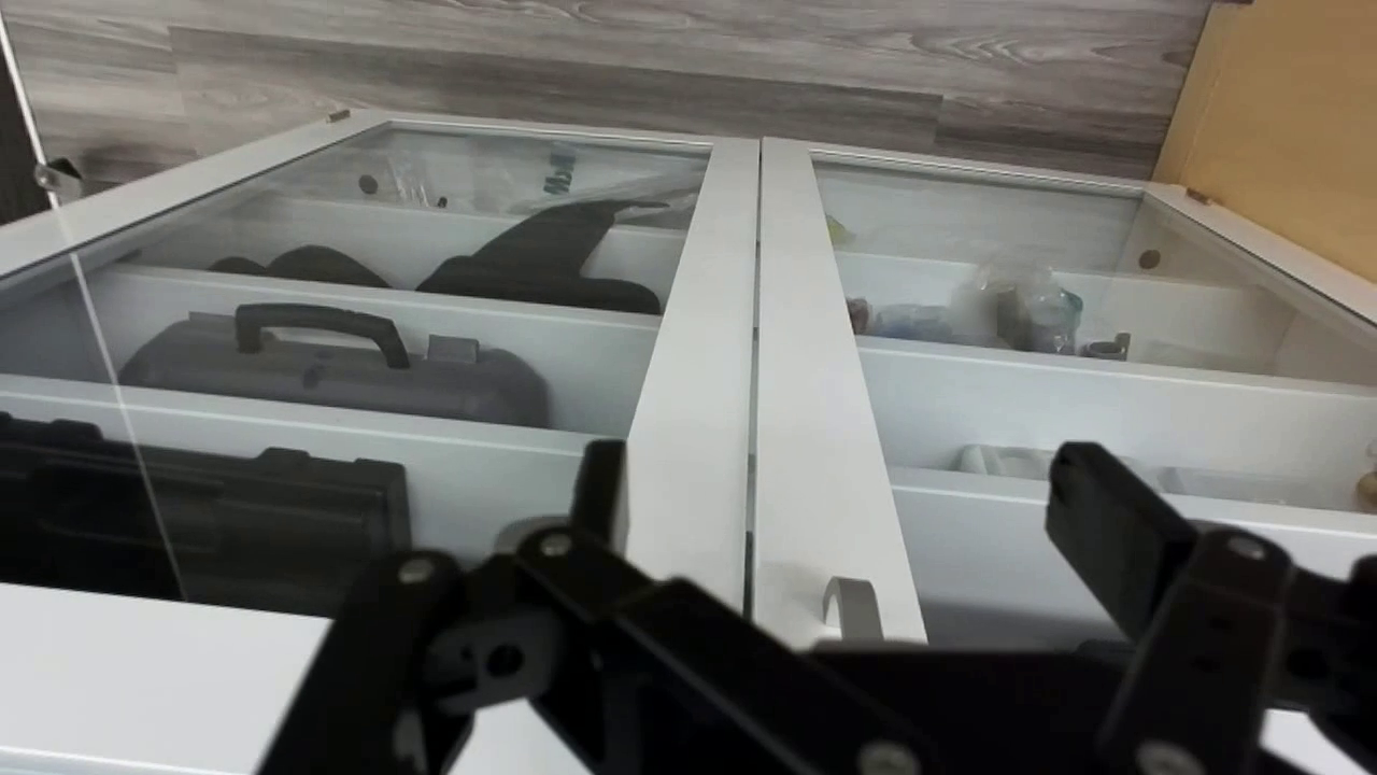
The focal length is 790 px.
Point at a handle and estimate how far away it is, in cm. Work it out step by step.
Pixel: (848, 599)
Edges: (823, 608), (877, 608)
Apparent size = 877 - 823 = 54 px
Actual size: about 2.0 cm
Distance from the camera = focal length * actual size / apparent size = 790 * 2.0 / 54 = 29.3 cm
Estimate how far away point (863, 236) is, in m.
1.17
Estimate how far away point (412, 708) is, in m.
0.09
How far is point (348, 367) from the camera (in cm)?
63.7
